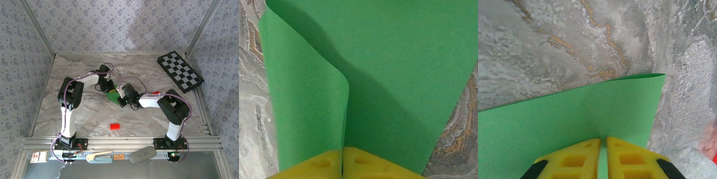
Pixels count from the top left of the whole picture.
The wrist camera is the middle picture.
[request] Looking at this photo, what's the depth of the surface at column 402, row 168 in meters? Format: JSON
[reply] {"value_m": 0.078}
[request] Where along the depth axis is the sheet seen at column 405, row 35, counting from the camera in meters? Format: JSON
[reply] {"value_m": 0.113}
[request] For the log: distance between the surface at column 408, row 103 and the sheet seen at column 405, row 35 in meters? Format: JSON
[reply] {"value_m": 0.029}
